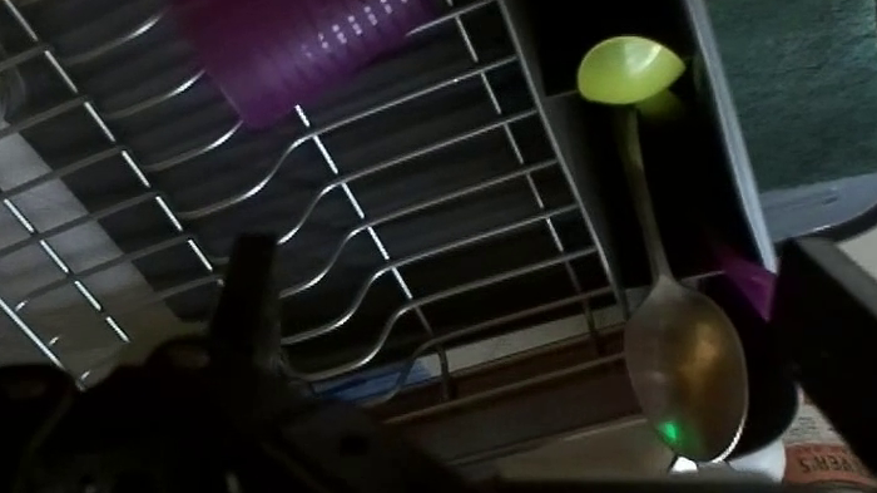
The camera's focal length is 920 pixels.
(1) What gripper opening do I need for the yellow-green spoon near (629, 70)? Roughly is fine.
Solution: 3 centimeters
(2) Tell me how far into the scene the yellow-green spoon near (629, 70) sits, measured from the camera. Roughly is fine.
Solution: 29 centimeters
(3) If I'm looking through this camera, how far away is the metal spoon near (687, 366)? Roughly is fine.
Solution: 33 centimeters
(4) Can you tell how far the purple cup is from the camera? Roughly is fine.
Solution: 33 centimeters
